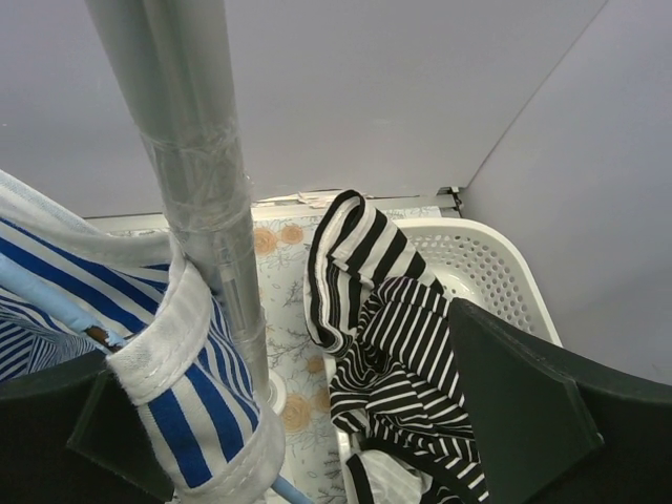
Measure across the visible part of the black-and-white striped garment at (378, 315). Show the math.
Actual size ≈ 24.4 cm
Edges: (352, 191), (409, 463)
Apparent size = √((409 - 352)² + (463 - 191)²) = 278 px
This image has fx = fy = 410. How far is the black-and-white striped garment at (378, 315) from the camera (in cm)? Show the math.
Distance from the camera = focal length · actual size / apparent size = 410 · 24.4 / 278 = 36.0 cm
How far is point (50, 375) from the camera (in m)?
0.079
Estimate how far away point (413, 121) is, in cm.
47.5
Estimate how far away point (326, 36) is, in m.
0.359
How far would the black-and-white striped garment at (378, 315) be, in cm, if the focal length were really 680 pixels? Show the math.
Distance from the camera = focal length · actual size / apparent size = 680 · 24.4 / 278 = 59.7 cm
